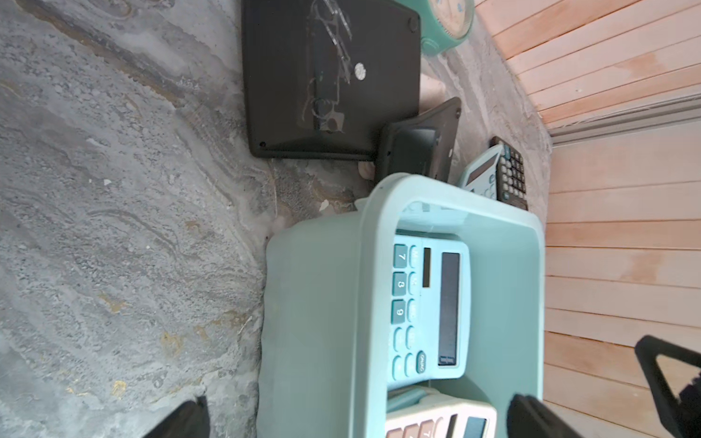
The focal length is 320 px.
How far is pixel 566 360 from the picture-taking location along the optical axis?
65.7cm

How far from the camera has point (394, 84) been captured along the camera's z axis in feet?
0.94

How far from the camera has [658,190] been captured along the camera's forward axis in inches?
24.44

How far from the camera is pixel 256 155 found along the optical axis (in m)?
0.24

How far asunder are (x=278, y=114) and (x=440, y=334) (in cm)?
21.6

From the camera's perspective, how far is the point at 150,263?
200 millimetres

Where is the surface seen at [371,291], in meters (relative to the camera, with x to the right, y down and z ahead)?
(0.009, 0.028, 0.127)

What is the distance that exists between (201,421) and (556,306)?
2.640ft

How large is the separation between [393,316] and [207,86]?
0.21 metres

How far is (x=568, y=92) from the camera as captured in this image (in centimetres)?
65.9

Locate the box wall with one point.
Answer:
(319, 332)

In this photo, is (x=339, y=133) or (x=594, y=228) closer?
(x=339, y=133)

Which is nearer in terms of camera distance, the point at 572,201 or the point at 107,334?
the point at 107,334

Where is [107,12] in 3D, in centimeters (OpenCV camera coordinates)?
(-14.1, -11.3, 19.2)

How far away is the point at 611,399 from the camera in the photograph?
1.942ft

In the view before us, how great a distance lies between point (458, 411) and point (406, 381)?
49mm

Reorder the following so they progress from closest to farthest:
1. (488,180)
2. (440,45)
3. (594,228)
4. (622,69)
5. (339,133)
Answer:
(339,133) < (440,45) < (488,180) < (622,69) < (594,228)

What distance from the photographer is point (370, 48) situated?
267 millimetres
